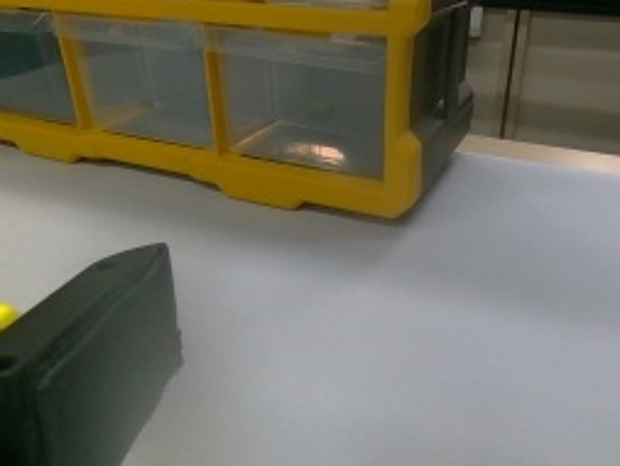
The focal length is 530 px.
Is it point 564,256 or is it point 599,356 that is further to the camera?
point 564,256

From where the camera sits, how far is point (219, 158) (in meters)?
0.35

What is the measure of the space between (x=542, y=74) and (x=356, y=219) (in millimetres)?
1271

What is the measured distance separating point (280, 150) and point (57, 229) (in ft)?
0.45

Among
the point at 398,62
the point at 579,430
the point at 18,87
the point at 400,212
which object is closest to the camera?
the point at 579,430

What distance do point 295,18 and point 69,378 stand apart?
254mm

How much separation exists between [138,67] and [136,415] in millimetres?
325

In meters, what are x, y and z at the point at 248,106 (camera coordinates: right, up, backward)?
(-0.036, 0.078, -0.334)

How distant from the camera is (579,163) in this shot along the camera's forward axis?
0.45 m

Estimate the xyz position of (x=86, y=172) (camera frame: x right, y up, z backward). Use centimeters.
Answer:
(-15.7, 4.3, -40.2)

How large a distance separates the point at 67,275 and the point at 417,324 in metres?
0.18

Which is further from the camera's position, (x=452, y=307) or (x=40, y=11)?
(x=40, y=11)

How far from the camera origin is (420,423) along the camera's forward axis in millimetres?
189

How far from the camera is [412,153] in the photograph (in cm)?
28.5

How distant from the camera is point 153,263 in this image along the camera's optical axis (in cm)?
8.7

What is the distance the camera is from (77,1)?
0.35 meters

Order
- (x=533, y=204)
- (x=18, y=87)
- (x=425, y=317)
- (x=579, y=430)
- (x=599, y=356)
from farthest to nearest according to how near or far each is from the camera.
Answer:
(x=18, y=87) > (x=533, y=204) > (x=425, y=317) > (x=599, y=356) > (x=579, y=430)

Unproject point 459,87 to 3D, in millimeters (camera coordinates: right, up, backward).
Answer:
(107, 104, -368)

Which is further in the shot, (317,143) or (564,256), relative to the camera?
(317,143)

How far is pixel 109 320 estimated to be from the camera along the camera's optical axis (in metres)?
0.07

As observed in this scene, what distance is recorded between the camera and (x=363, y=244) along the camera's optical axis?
11.69 inches

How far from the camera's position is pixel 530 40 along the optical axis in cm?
133.8

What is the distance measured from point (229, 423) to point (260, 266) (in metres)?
0.10
